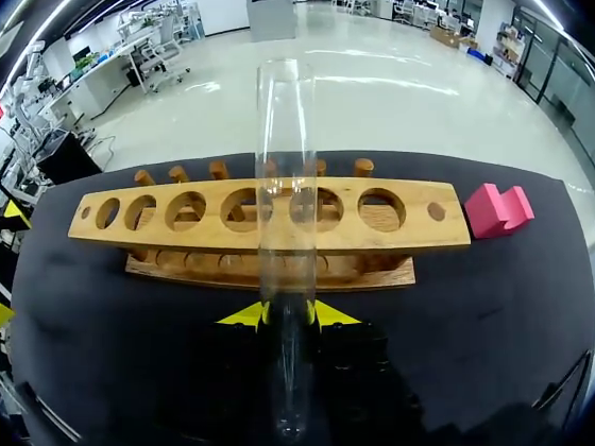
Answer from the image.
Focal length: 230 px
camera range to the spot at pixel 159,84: 2062 millimeters.
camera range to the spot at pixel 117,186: 214 millimeters.
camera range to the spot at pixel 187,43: 3061 millimeters.
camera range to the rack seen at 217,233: 89 millimeters.
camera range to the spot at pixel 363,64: 2036 millimeters.
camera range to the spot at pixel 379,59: 2130 millimeters.
